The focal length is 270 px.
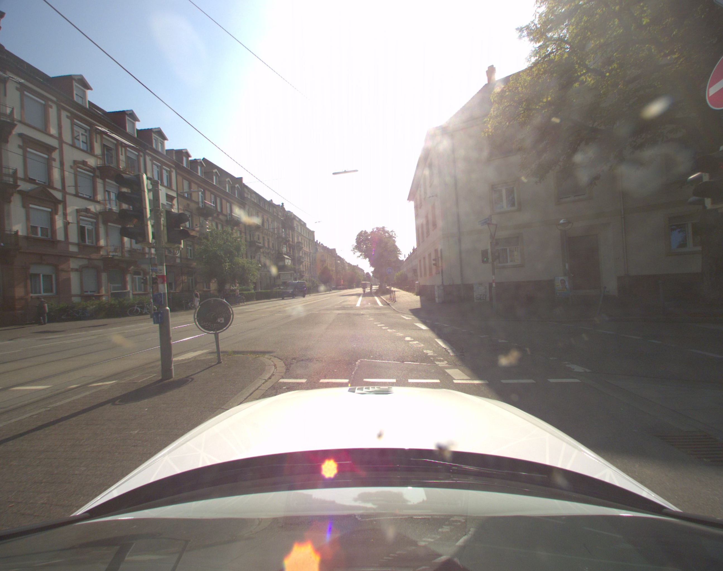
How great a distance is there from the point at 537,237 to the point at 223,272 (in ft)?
93.3

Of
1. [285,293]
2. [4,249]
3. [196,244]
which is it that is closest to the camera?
[4,249]

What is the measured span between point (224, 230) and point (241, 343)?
29.5 meters

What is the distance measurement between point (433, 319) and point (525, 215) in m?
8.24

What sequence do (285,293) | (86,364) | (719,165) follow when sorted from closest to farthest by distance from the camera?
1. (719,165)
2. (86,364)
3. (285,293)

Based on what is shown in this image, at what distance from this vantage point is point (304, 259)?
78241mm

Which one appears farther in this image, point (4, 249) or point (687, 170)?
point (4, 249)

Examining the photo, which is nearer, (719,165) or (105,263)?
(719,165)

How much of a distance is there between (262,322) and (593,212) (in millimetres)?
16583

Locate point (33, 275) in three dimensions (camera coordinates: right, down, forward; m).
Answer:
(-21.84, -0.57, 17.71)

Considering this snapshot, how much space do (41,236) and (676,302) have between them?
111 ft

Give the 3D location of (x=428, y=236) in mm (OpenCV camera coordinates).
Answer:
(4799, -3669, 21028)

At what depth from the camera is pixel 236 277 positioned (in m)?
30.9

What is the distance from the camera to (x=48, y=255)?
18.1 meters

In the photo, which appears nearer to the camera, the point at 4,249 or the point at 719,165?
the point at 719,165

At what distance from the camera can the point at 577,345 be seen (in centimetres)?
568

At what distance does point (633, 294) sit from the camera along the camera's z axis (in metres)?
12.3

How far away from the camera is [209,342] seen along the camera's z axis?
813cm

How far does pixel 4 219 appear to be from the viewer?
16.2 m

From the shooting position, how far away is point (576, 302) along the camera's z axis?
11824 millimetres

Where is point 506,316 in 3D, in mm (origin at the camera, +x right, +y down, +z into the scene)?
(5454, 1273, 10579)

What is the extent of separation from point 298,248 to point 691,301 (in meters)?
69.1

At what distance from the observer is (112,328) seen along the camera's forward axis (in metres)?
13.7
